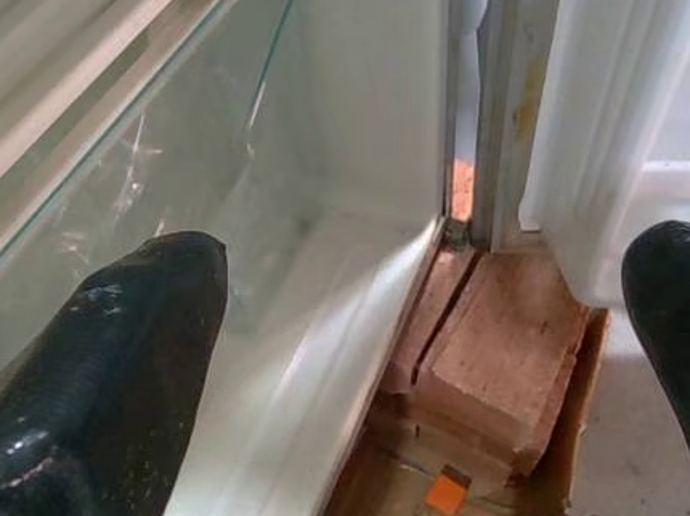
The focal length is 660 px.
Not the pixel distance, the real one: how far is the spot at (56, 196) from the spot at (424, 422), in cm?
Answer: approx. 40.4cm
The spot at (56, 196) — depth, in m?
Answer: approx. 0.226m
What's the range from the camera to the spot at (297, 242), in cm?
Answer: approx. 47.1cm
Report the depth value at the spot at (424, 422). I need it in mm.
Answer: approx. 558mm
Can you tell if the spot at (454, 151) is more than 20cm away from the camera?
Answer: yes
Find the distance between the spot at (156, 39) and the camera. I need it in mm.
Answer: approx. 252mm
